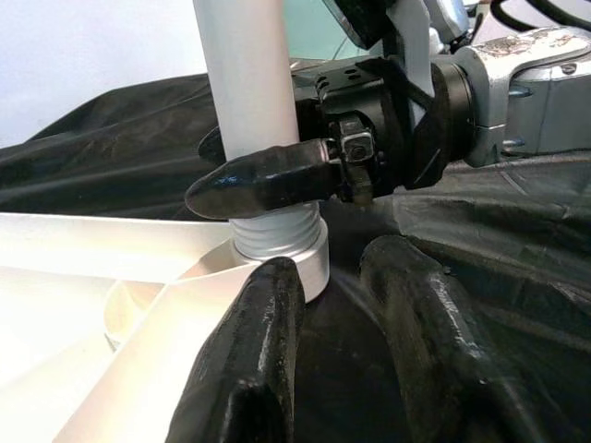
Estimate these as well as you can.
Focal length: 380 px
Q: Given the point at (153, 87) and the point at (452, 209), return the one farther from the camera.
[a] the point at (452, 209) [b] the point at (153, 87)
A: b
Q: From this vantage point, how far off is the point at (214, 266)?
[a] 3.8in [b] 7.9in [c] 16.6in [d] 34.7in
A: b
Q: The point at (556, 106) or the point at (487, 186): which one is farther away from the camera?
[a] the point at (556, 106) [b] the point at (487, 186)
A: b
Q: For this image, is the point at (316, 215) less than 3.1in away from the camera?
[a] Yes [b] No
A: b
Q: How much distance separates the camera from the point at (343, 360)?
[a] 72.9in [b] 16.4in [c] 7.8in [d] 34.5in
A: c
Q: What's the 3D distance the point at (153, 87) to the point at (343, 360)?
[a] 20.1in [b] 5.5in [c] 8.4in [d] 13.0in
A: a
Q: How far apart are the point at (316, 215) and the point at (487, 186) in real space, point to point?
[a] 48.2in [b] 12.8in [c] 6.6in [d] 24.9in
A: c
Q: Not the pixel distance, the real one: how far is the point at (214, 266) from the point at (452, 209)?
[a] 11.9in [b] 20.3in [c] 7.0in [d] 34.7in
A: c
